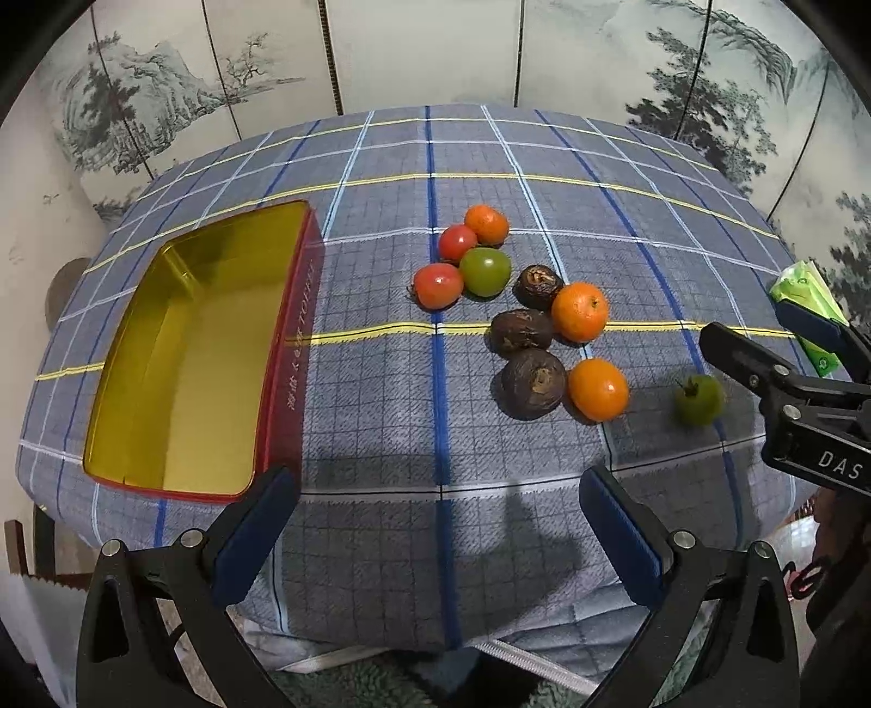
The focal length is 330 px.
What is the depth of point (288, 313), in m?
0.188
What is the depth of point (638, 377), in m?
0.207
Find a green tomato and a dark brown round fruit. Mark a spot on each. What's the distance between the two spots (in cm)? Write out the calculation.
Green tomato: pixel (485, 269), depth ~ 22.0 cm
Dark brown round fruit: pixel (533, 377), depth ~ 17.8 cm
Difference in the image plane ~ 7.5 cm
Depth difference = 22.0 - 17.8 = 4.2 cm
Straight-line distance = sqrt(difference in the image plane**2 + depth difference**2) = sqrt(7.5**2 + 4.2**2) = 8.6 cm
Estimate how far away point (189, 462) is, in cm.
18.3
